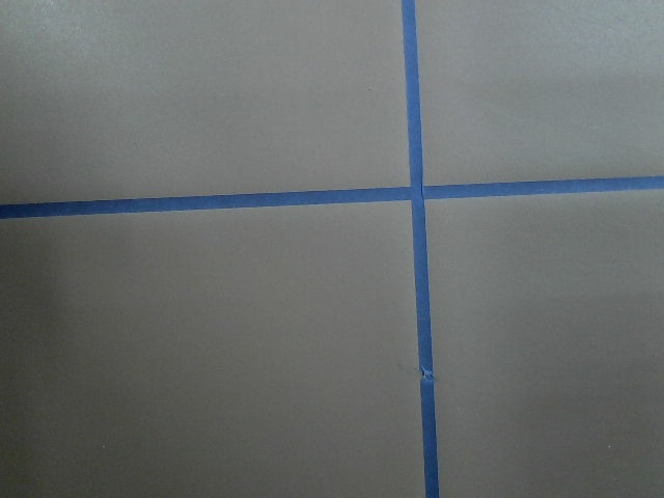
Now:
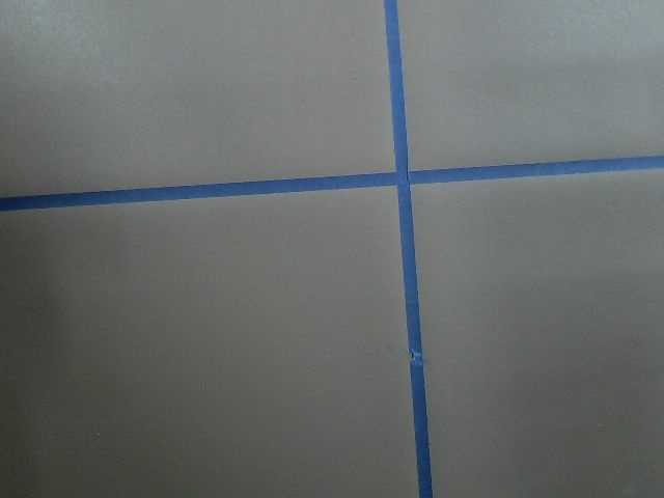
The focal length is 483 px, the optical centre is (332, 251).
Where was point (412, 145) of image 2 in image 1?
[427, 159]
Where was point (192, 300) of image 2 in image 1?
[200, 313]
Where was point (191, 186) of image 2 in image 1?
[201, 196]
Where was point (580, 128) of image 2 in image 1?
[598, 145]
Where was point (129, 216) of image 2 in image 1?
[137, 226]
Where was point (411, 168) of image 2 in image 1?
[426, 183]
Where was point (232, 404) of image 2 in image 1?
[239, 418]
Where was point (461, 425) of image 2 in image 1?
[470, 445]
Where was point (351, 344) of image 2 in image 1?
[360, 361]
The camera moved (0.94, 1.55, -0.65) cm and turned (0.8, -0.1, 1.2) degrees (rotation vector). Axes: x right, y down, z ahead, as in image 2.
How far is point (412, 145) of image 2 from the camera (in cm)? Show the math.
Match in image 1: (427, 159)
Lens distortion: small
Without the rotation = (427, 159) rotated by (-0.8, 0.1, -1.2) degrees = (426, 164)
Disparity in y = 164 - 145 = 19 px
Pixels from centre = 164 - 251 = -87 px
Depth = (focal length * move down - pixels from centre * move ahead) / disparity = (483 * 1.55 - (-87) * (-0.65)) / 19 = (748.65 - 56.55) / 19 = 692.1 / 19 = 36.4 cm
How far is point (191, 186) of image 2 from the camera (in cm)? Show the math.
Match in image 1: (201, 196)
Lens distortion: small
Without the rotation = (201, 196) rotated by (-0.8, 0.1, -1.2) degrees = (201, 206)
Disparity in y = 206 - 186 = 20 px
Pixels from centre = 206 - 251 = -45 px
Depth = (focal length * move down - pixels from centre * move ahead) / disparity = (483 * 1.55 - (-45) * (-0.65)) / 20 = (748.65 - 29.25) / 20 = 719.4 / 20 = 36.0 cm
